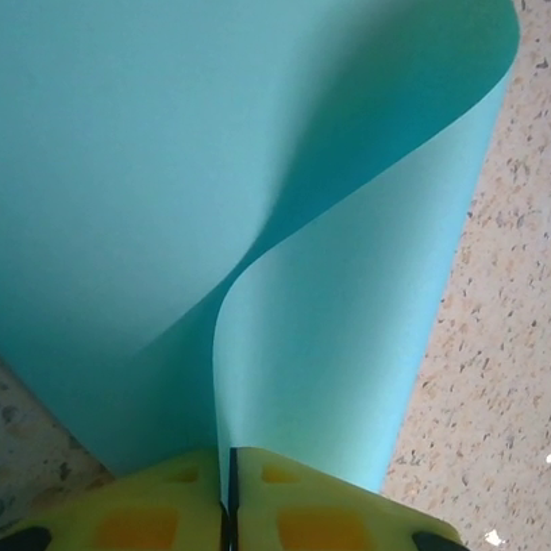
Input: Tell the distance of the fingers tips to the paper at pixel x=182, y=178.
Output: 0.052m
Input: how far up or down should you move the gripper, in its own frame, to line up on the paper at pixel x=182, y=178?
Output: up by 0.051m
